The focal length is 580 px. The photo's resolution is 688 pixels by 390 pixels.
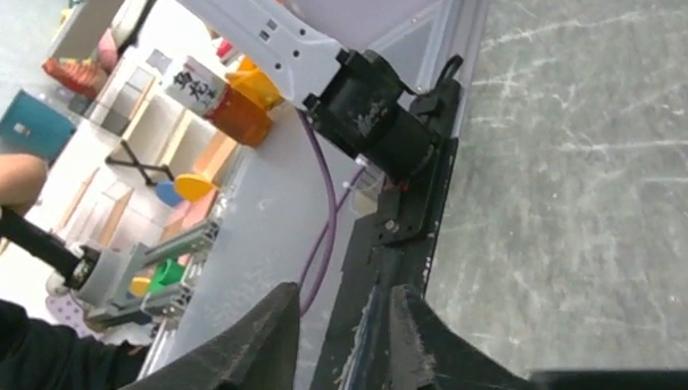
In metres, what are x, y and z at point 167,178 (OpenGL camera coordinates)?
(-0.793, 0.072, -2.639)

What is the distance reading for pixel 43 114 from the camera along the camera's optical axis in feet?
8.93

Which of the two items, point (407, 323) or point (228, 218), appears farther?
point (228, 218)

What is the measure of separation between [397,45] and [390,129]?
11.96 inches

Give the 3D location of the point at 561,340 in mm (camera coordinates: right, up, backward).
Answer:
(143, -95, -366)

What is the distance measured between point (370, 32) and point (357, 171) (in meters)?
0.28

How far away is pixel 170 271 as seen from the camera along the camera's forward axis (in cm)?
99.3

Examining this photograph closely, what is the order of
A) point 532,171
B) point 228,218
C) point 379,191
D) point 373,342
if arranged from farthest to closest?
point 228,218, point 379,191, point 373,342, point 532,171

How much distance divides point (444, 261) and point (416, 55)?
35.0 centimetres

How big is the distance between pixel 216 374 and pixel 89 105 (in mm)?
3026

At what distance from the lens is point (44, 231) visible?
1.03 m

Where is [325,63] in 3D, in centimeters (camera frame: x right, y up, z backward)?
(-1.5, 11.3, -50.1)

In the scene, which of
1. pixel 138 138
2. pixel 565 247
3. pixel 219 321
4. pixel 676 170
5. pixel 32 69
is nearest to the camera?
pixel 676 170

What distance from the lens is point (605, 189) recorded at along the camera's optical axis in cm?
40.5

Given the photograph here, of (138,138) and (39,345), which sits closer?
(39,345)

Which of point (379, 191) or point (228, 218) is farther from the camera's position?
point (228, 218)

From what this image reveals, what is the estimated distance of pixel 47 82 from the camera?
283.4 cm

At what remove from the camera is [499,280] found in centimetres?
43.6

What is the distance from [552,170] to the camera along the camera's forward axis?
17.96 inches

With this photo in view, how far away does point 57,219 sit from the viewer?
243.8cm

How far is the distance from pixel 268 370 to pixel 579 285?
33.3 cm

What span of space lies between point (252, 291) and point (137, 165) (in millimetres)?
1993

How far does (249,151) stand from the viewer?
105.7cm
